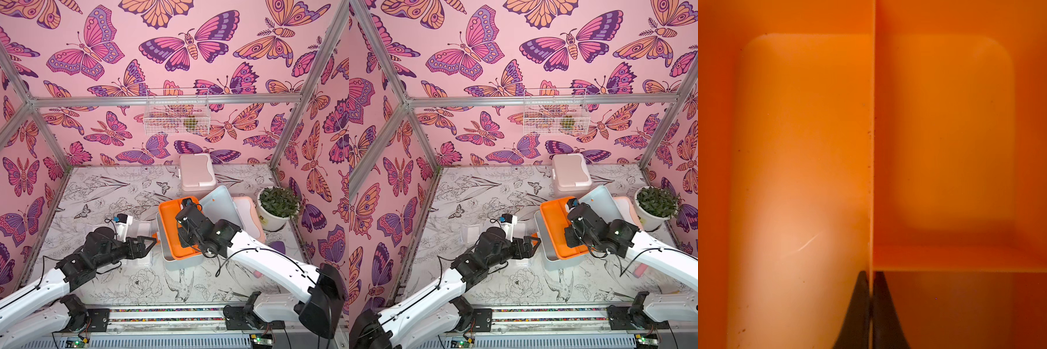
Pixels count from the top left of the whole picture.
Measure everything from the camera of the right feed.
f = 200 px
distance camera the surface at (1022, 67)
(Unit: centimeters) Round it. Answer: ~9 centimeters.
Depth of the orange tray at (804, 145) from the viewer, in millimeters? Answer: ~99 millimeters.
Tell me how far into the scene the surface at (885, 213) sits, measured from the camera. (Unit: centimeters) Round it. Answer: ~10 centimeters.
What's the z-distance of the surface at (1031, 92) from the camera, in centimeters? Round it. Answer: ~9 centimeters.
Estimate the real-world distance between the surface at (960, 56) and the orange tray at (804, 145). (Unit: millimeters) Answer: ~88 millimeters.
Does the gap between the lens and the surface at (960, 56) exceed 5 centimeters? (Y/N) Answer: Y.
